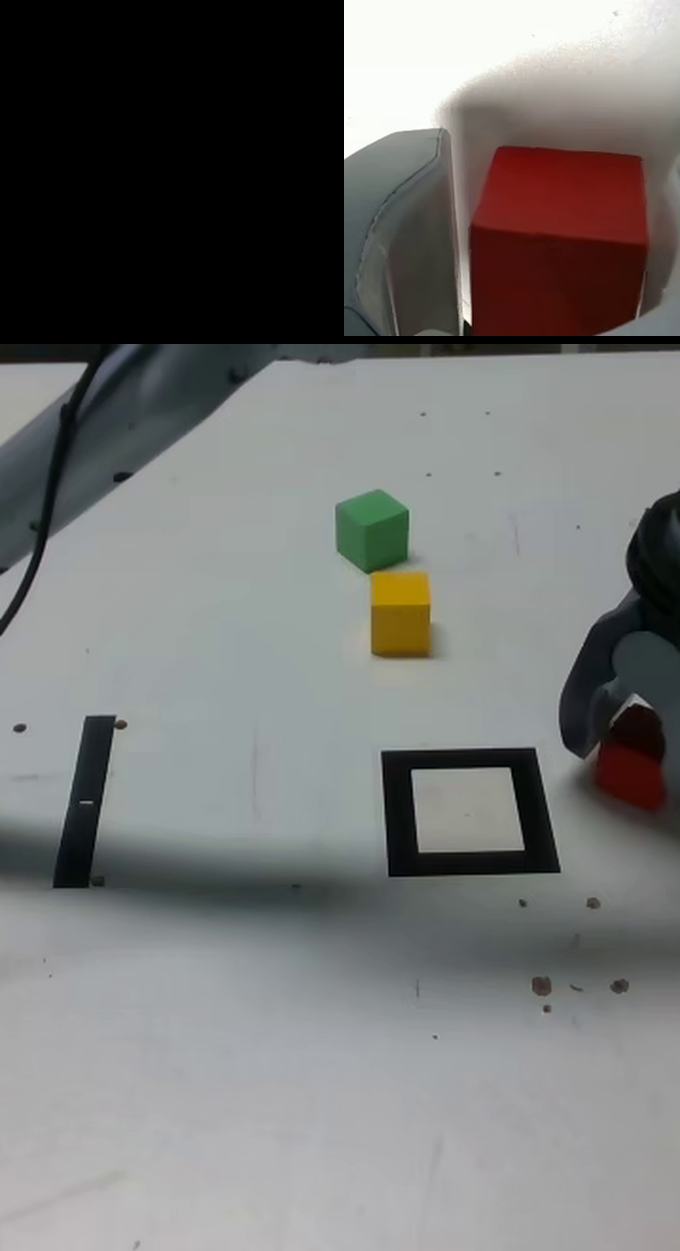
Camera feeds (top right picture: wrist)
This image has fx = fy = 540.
Query: How far off is the red block at pixel (558, 268) from pixel (598, 79) in centimetres? Number only.
Result: 5.2
Query: From where this photo was taken, how far away is the red block at pixel (558, 268) in centimetres? Number only.
Result: 12.2
Query: i need the depth for pixel (531, 53)
Report lengths in centimetres. Number only.
Result: 14.3
Query: What's the range from the camera to pixel (516, 51) in centimetres? Number only.
Result: 14.4
Query: Report the depth value at pixel (589, 216). Report lengths in centimetres. Number only.
Result: 12.6
Query: Please report the distance between the lens and pixel (599, 11). Report lengths in centimetres. Number only.
Result: 13.6
